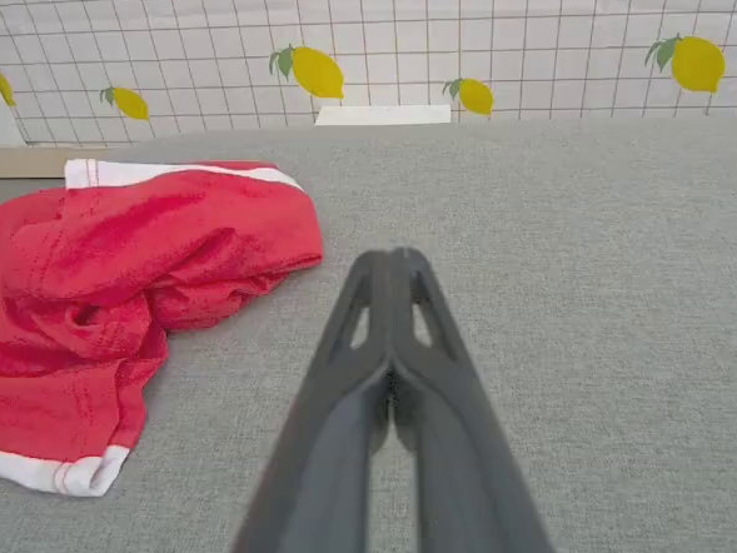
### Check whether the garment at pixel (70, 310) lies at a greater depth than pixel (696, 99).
no

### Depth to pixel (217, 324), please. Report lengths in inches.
12.3 inches

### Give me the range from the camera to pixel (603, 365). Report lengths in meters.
0.273 meters

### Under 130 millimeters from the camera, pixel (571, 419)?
no

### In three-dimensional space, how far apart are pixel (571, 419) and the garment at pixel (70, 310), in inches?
8.7 inches

